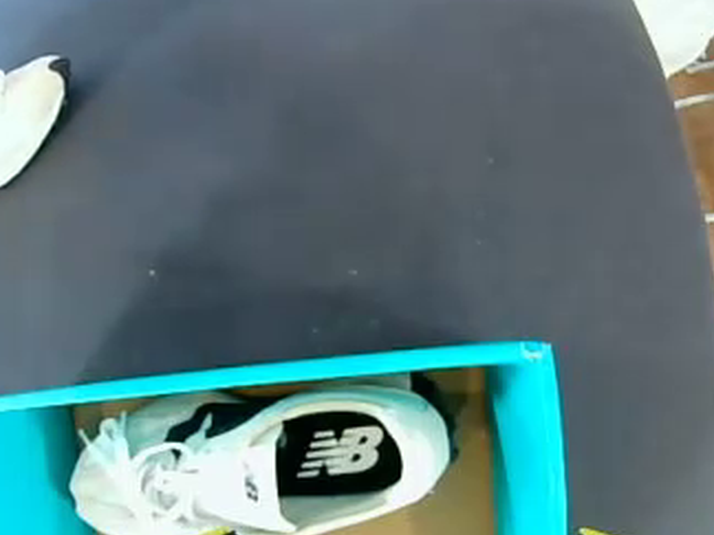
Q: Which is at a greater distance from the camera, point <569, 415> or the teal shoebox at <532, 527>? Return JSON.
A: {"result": "point <569, 415>"}
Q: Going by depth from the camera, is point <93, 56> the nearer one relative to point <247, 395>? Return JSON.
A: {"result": false}
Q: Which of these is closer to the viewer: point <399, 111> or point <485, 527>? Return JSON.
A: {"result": "point <485, 527>"}
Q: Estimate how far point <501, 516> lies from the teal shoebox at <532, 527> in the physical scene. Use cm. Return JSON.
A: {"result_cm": 8.8}
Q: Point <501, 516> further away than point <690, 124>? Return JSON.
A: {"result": false}
